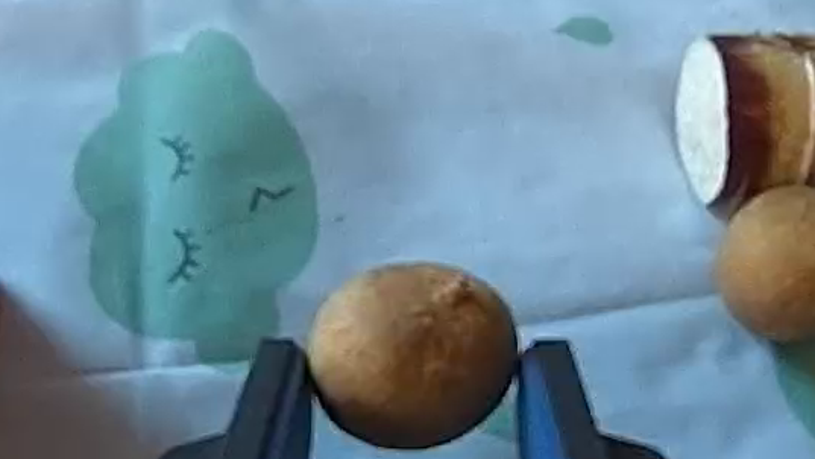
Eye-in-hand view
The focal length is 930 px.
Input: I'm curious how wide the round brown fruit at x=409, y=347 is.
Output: 1.0 inches.
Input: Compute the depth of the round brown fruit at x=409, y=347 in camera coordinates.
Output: 4.3 inches.
